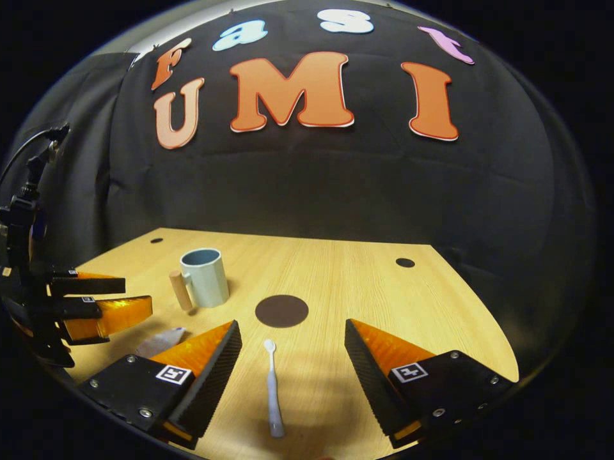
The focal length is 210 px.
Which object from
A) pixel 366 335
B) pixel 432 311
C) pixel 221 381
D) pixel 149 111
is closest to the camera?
pixel 221 381

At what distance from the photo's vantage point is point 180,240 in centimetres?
59.0

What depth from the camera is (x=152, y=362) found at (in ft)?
0.18

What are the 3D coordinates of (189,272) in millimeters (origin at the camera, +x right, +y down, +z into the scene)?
(-179, 74, 273)

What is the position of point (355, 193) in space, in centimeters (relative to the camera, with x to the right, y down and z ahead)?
(13.3, -11.1, 54.0)

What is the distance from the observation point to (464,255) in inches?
21.01

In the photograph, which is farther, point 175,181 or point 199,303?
point 175,181

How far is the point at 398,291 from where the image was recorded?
0.35 metres

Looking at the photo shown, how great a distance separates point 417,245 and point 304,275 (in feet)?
1.23

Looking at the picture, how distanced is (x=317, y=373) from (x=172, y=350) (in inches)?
7.25

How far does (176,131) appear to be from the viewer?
552 mm

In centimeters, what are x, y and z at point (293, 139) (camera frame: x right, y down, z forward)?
(-3.1, -27.5, 50.3)

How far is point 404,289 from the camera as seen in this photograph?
35.8cm

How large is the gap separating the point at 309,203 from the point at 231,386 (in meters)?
0.52

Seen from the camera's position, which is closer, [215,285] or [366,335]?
[366,335]

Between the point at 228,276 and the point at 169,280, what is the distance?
0.454ft

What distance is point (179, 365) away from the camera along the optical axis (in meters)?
0.07

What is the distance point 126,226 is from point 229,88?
69.6 centimetres

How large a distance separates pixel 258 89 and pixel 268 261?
54.1 cm

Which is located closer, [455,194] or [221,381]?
[221,381]

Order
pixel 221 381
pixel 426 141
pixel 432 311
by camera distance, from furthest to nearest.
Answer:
pixel 426 141, pixel 432 311, pixel 221 381

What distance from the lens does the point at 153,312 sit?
25.8 cm

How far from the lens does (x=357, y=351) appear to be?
10.5 centimetres
